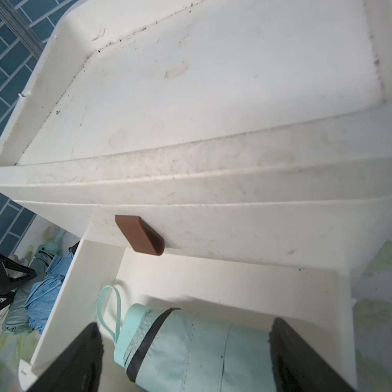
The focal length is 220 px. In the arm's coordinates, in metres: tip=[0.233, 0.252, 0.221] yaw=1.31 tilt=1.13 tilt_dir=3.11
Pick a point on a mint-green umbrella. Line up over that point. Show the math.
Mint-green umbrella: at (203, 353)
Going straight down, the gripper lands at: (235, 347)
Error right in the image ≈ -0.026 m
Error up in the image ≈ -0.003 m
Image right, in the arm's axes = (cos(yaw), sin(yaw)) = (cos(1.31), sin(1.31)) = (0.258, 0.966)
Image up, in the arm's axes = (-sin(yaw), cos(yaw)) = (-0.966, 0.258)
Move = error right · image right + error up · image up = -0.026 · (0.258, 0.966) + (-0.003) · (-0.966, 0.258) = (-0.004, -0.026) m
Target = tip + move = (0.233, 0.252) + (-0.004, -0.026) = (0.229, 0.226) m
Length of the move = √((-0.004)² + (-0.026)²) = 0.026 m
Lined up before moving (within 0.02 m)? 0.026 ≥ 0.02, so no
